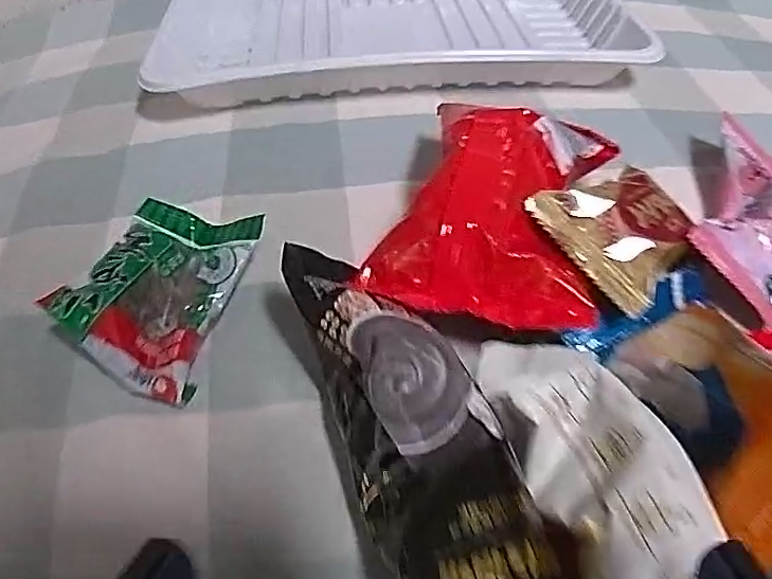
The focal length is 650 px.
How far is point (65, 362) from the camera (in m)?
0.21
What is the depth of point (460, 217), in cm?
21.2
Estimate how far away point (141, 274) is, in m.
0.22
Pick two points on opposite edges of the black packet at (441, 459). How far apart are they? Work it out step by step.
Real span ≈ 4.3 cm
Edge pixels: (356, 501), (495, 434)
Apparent span = √((495 - 356)² + (501 - 434)²) = 154 px
